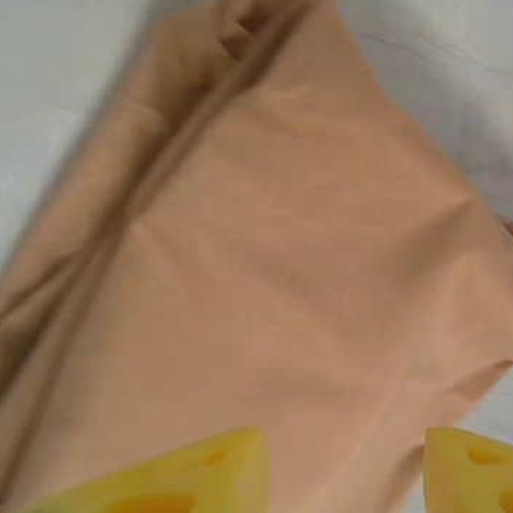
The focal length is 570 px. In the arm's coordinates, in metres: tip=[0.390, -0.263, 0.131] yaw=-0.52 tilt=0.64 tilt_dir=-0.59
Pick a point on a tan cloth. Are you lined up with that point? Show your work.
Tan cloth: at (257, 251)
Going straight down, the gripper lands at: (147, 246)
Error right in the picture: about 0.029 m
Error up in the picture: about -0.009 m
Picture right, in the arm's axes = (cos(yaw), sin(yaw)) = (cos(-0.52), sin(-0.52)) = (0.868, -0.497)
Picture up, in the arm's axes = (-sin(yaw), cos(yaw)) = (0.497, 0.868)
Move = error right * picture right + error up * picture up = 0.029 * (0.868, -0.497) + (-0.009) * (0.497, 0.868) = (0.021, -0.022) m
Goal = tip + move = (0.390, -0.263) + (0.021, -0.022) = (0.411, -0.285) m
Length of the move = sqrt(0.021^2 + (-0.022)^2) = 0.030 m
Lined up (within 0.02 m)? 0.030 >= 0.02, so no
